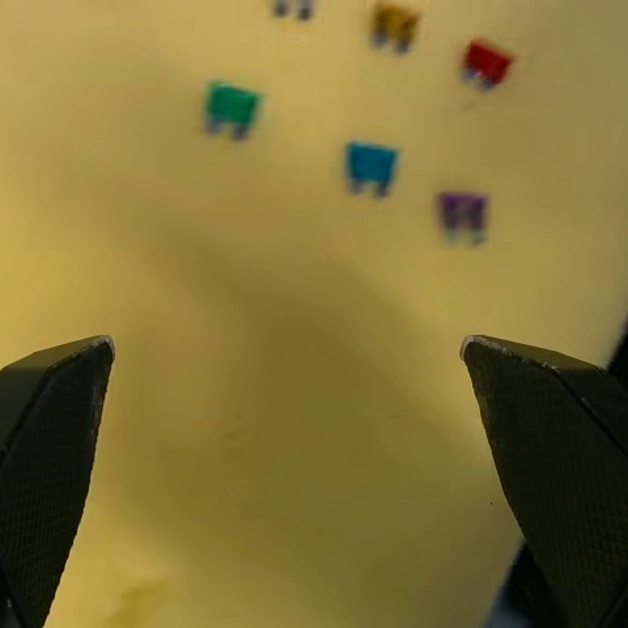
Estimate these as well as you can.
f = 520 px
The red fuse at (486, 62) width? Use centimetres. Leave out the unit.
1.8
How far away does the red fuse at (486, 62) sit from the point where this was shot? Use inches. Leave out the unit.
8.5
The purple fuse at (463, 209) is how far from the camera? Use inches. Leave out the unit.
7.8
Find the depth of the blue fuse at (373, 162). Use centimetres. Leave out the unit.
19.8
